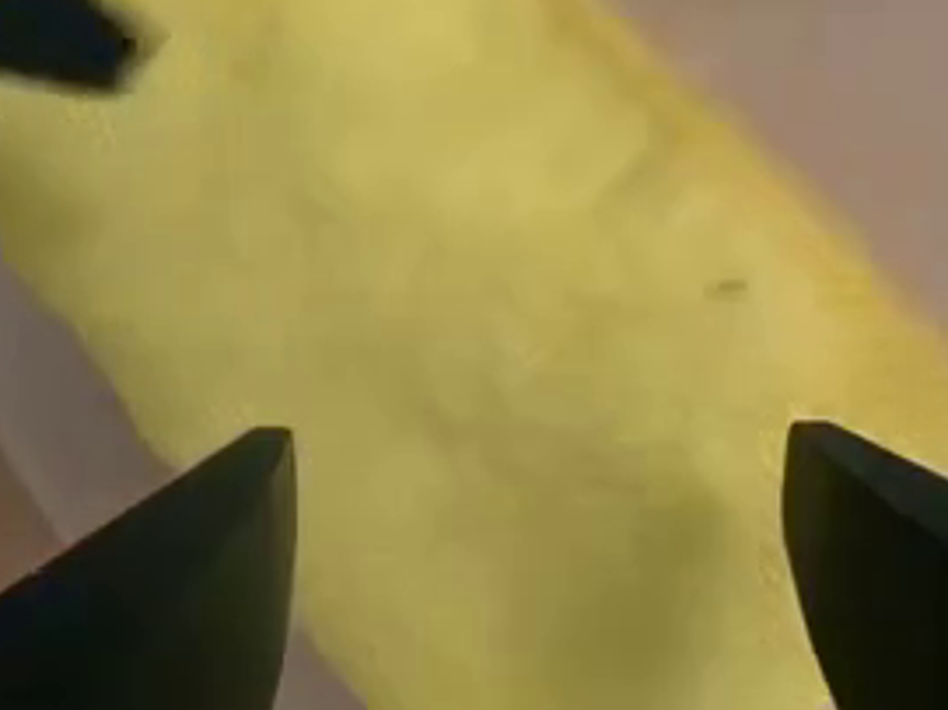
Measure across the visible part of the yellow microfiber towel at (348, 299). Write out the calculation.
Real size ≈ 10.2 cm
Edges: (173, 461), (635, 37)
Apparent size = sqrt((635 - 173)^2 + (461 - 37)^2) = 627 px
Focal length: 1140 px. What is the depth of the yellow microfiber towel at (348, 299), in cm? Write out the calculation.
Depth = focal length * real size / apparent size = 1140 * 10.2 / 627 = 18.5 cm
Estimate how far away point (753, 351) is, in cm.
15.8
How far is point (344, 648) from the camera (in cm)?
17.4
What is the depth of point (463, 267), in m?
0.175
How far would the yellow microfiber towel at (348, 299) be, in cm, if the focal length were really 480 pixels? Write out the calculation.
Depth = focal length * real size / apparent size = 480 * 10.2 / 627 = 7.8 cm
